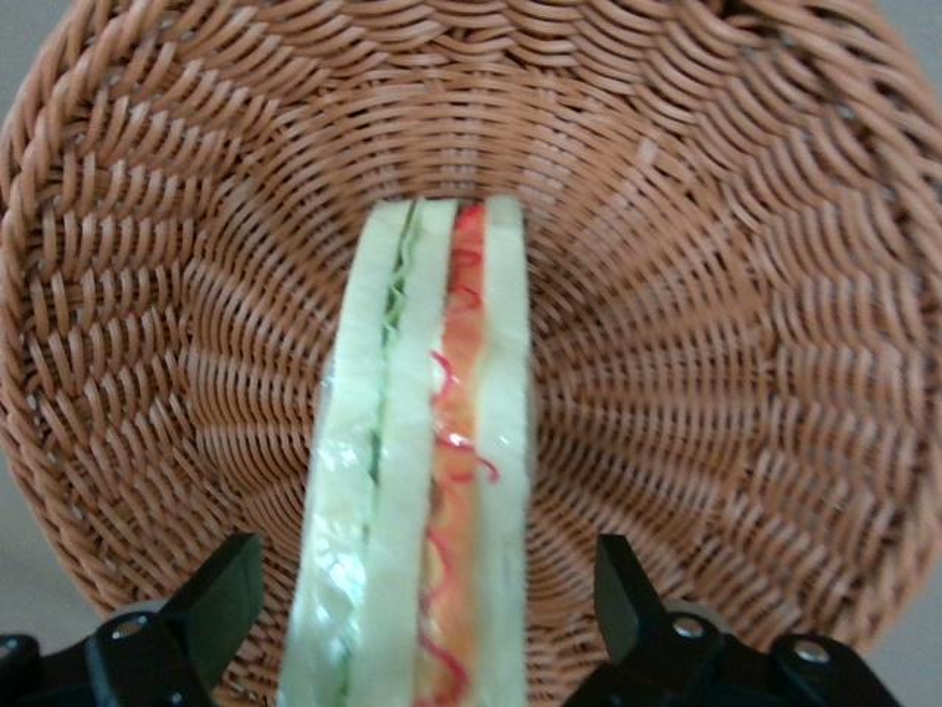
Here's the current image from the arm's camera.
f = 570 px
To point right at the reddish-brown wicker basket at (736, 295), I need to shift 9.9 centimetres right and 6.9 centimetres up.
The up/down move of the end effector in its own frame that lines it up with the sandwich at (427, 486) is 2.9 centimetres up.
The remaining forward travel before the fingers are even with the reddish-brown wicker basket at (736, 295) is 3.7 centimetres.
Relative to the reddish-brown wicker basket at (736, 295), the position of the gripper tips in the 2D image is lower.
